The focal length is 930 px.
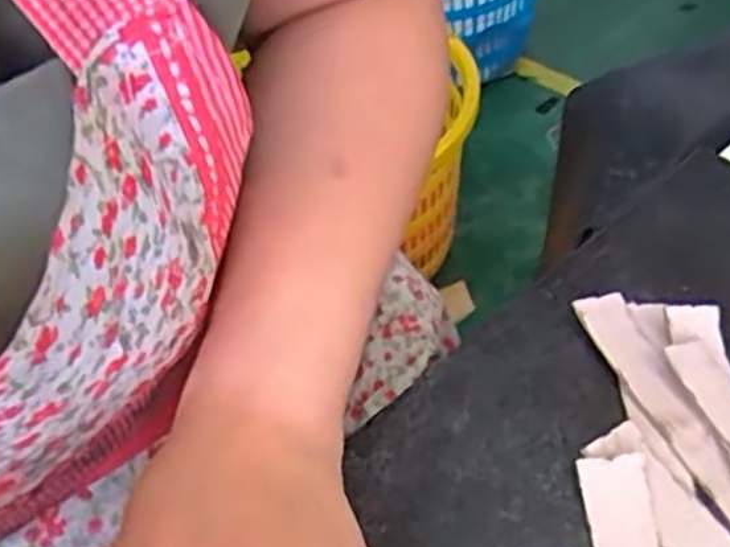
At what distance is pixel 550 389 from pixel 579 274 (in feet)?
0.207

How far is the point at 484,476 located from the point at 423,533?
3.1cm

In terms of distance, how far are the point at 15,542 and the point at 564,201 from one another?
0.387 m

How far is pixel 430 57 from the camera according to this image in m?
0.362

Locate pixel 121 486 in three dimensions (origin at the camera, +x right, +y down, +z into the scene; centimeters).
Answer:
(-8.4, 7.6, 33.1)

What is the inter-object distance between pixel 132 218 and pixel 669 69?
16.76 inches

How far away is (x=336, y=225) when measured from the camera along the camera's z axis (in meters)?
0.311

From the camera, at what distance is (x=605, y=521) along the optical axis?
0.969ft

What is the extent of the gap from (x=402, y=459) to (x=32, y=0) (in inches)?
7.63

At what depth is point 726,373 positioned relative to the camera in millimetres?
331

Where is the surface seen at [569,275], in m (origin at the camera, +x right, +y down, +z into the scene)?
(0.087, 0.001, 0.384)

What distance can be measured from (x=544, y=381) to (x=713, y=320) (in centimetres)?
7.0

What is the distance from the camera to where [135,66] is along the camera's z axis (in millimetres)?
225

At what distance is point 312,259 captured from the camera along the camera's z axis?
0.305m

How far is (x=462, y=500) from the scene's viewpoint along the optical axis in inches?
12.39

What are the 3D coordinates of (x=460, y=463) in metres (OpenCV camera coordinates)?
(0.035, 0.068, 0.325)

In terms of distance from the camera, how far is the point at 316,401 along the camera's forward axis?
281 mm

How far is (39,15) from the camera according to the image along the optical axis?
7.97 inches
